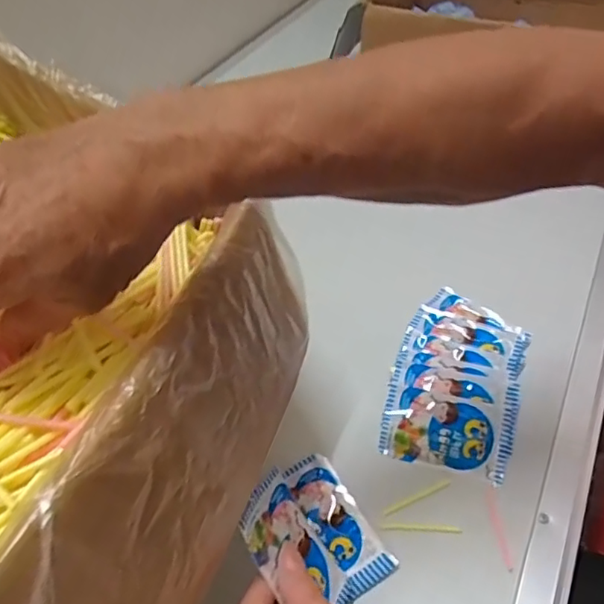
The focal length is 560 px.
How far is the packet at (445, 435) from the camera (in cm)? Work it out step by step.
Edge pixels: (379, 436), (515, 436)
True span ~ 11.6 cm
Span in the image = 515 - 379 = 136 px
Distance from the camera = focal length * true span / span in the image = 560 * 11.6 / 136 = 47.8 cm
